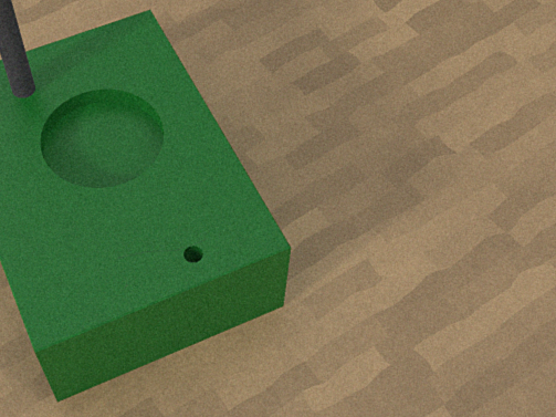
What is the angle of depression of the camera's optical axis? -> 57°
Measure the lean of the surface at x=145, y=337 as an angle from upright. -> 0°
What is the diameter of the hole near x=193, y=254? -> 0.6 cm
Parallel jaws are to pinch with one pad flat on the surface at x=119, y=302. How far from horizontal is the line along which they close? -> 90°
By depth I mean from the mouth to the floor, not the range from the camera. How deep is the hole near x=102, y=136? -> 0.6 cm
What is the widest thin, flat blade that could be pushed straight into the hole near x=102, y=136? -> 3.9 cm
